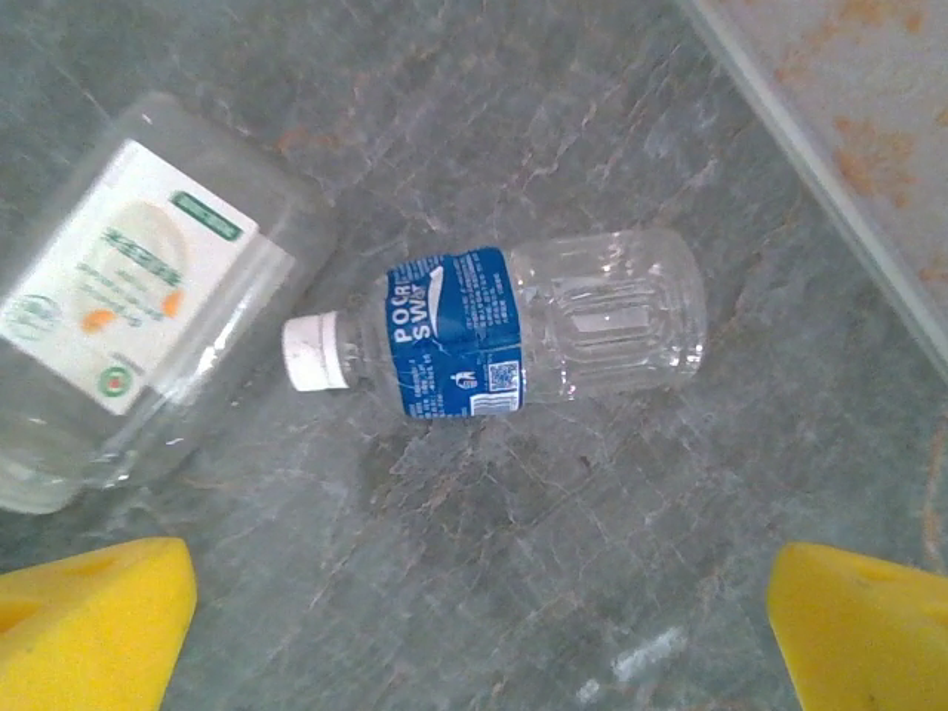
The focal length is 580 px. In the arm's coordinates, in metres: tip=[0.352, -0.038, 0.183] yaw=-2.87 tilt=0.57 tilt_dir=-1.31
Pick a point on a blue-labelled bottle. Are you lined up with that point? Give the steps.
Blue-labelled bottle: at (519, 334)
Going straight down, the gripper lands at: (478, 472)
Gap right in the picture ≈ 0.014 m
Gap up in the picture ≈ 0.055 m
Picture right, in the arm's axes = (cos(yaw), sin(yaw)) = (cos(-2.87), sin(-2.87)) = (-0.963, -0.268)
Picture up, in the arm's axes = (-sin(yaw), cos(yaw)) = (0.268, -0.963)
Move = gap right · picture right + gap up · picture up = 0.014 · (-0.963, -0.268) + 0.055 · (0.268, -0.963) = (0.001, -0.057) m
Goal = tip + move = (0.352, -0.038) + (0.001, -0.057) = (0.353, -0.095) m
Length of the move = √(0.001² + (-0.057)²) = 0.057 m
Lined up (within 0.02 m)? 0.057 ≥ 0.02, so no
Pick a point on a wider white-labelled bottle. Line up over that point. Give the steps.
Wider white-labelled bottle: at (134, 296)
Going straight down, the gripper lands at: (478, 472)
Gap right in the picture ≈ -0.128 m
Gap up in the picture ≈ 0.069 m
Picture right, in the arm's axes = (cos(yaw), sin(yaw)) = (cos(-2.87), sin(-2.87)) = (-0.963, -0.268)
Picture up, in the arm's axes = (-sin(yaw), cos(yaw)) = (0.268, -0.963)
Move = gap right · picture right + gap up · picture up = -0.128 · (-0.963, -0.268) + 0.069 · (0.268, -0.963) = (0.142, -0.032) m
Goal = tip + move = (0.352, -0.038) + (0.142, -0.032) = (0.494, -0.070) m
Length of the move = √(0.142² + (-0.032)²) = 0.146 m
Lined up to begin with (within 0.02 m)? 0.146 ≥ 0.02, so no
